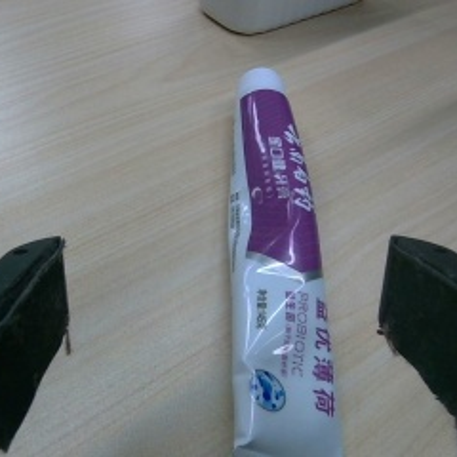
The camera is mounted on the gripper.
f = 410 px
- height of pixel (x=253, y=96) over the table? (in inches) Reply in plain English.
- It's 1.0 inches up.
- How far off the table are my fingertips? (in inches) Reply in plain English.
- The drop is 2.2 inches.
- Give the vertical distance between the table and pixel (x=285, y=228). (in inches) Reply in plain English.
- Its height is 0.9 inches.
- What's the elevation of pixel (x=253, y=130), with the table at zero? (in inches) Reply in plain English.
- It's 0.9 inches up.
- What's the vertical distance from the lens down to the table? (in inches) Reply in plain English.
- It's 5.9 inches up.
